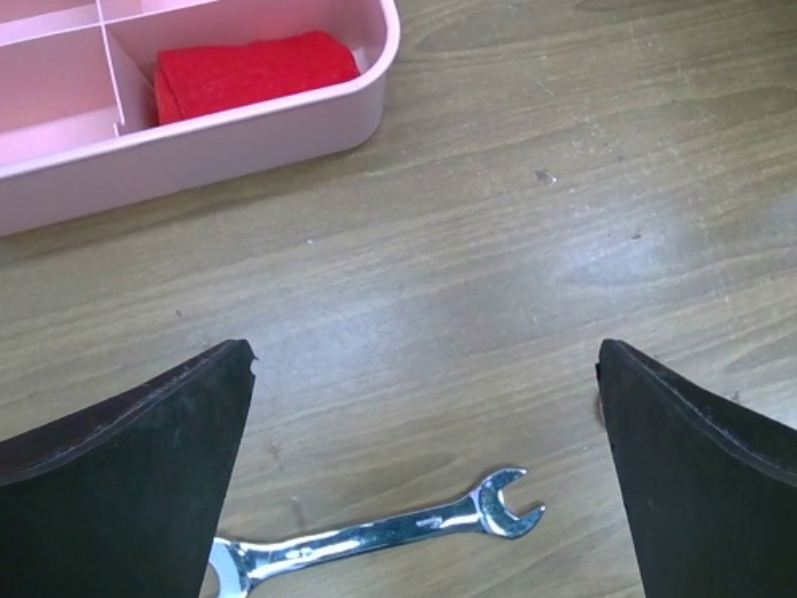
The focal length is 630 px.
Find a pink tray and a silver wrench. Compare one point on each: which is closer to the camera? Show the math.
Pink tray: pixel (58, 3), depth ≈ 32.0 cm
Silver wrench: pixel (243, 563), depth ≈ 28.8 cm
Comparison: 28.8 < 32.0
Closer: silver wrench
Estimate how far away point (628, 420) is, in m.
0.124
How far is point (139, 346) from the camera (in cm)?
30.3
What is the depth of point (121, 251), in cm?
31.0
